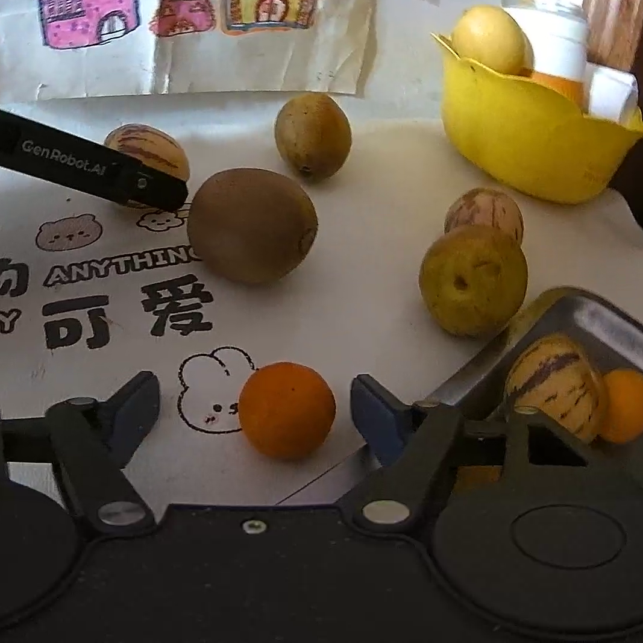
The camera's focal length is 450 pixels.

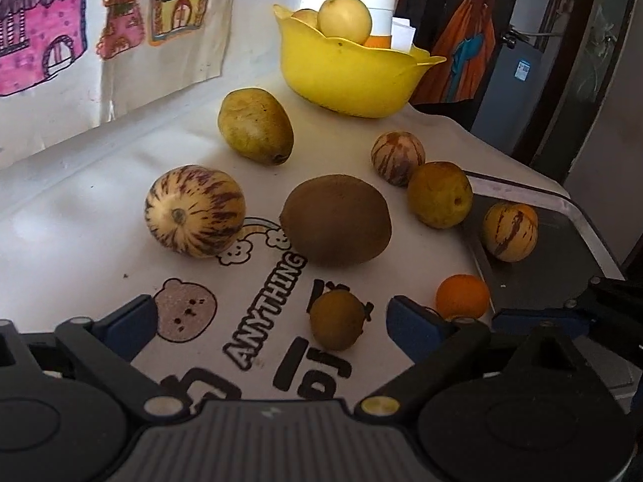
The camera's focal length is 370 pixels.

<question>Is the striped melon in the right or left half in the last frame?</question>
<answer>Left.</answer>
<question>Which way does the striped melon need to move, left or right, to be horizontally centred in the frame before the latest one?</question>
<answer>Left.</answer>
